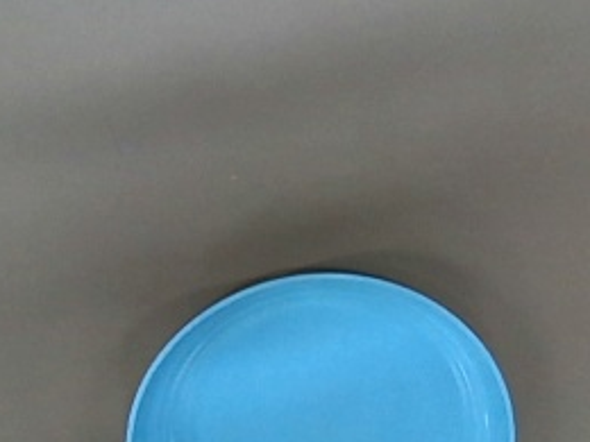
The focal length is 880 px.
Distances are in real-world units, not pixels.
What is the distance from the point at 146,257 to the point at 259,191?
2.58 inches

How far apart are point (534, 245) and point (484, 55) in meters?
0.101

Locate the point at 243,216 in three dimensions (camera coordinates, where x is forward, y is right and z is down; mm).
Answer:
(433, -25, -2)

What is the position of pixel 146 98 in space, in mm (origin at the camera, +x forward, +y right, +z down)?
(413, -70, -58)

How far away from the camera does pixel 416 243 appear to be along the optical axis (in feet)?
1.448

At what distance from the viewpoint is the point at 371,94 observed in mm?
417

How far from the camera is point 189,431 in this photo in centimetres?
46.2

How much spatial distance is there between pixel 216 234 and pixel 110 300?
0.064m

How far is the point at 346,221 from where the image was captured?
436 millimetres

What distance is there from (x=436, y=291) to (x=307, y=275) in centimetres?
7.3

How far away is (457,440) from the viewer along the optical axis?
0.466m

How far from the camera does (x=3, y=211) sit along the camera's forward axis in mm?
427

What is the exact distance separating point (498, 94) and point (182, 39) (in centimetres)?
15.2

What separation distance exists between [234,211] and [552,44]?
17.2 centimetres

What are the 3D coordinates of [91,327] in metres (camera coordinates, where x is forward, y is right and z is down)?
(0.448, -0.103, 0.054)

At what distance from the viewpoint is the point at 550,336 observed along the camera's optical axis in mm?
461

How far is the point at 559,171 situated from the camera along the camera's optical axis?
1.420 feet

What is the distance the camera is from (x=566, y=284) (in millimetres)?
452
